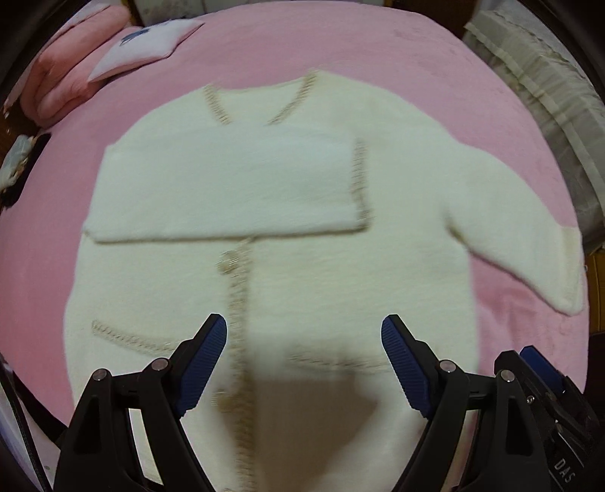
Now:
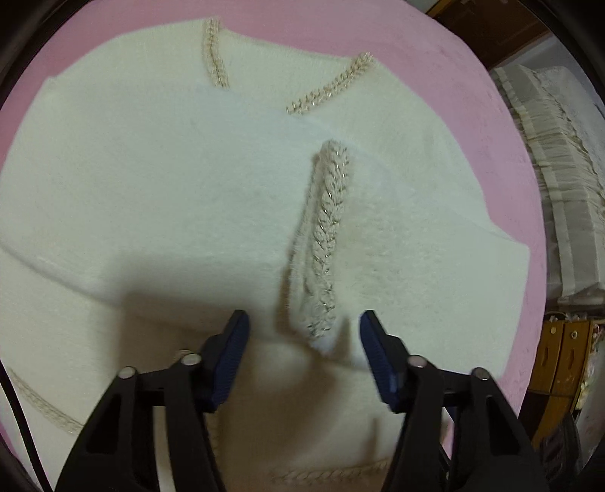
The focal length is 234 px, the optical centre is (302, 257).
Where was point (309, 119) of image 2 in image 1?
[284, 124]
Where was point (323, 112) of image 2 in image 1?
[292, 117]
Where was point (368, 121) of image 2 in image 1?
[323, 111]
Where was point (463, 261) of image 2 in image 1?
[428, 172]
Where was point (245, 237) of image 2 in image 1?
[259, 187]
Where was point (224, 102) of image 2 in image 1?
[234, 130]
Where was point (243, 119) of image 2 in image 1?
[247, 136]
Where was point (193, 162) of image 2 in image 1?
[225, 162]
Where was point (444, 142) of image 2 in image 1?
[388, 102]
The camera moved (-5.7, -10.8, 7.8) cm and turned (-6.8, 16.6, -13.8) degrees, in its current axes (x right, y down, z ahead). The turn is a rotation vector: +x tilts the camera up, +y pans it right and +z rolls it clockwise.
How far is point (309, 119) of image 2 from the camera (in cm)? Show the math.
Match in image 1: (284, 124)
Lens distortion: too large to triangulate
Depth by eye: about 16.1 cm
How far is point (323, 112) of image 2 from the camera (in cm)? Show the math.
Match in image 1: (292, 117)
Lens distortion: too large to triangulate
Depth by eye: about 16.7 cm
